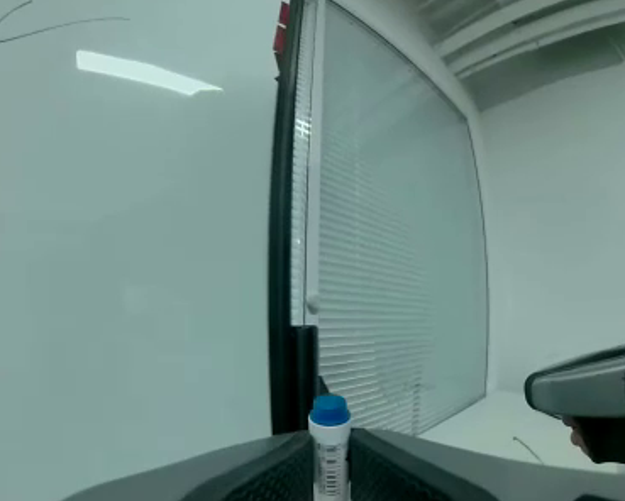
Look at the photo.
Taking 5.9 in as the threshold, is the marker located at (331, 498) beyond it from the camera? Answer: no
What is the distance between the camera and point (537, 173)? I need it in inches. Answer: 47.9 in, roughly.
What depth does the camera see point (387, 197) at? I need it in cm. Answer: I'd say 80.5 cm.
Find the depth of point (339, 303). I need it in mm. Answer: Point (339, 303) sits about 608 mm away.
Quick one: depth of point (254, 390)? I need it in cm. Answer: The camera is 16.8 cm from point (254, 390).
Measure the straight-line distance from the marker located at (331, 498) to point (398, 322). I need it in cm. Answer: 69.2 cm
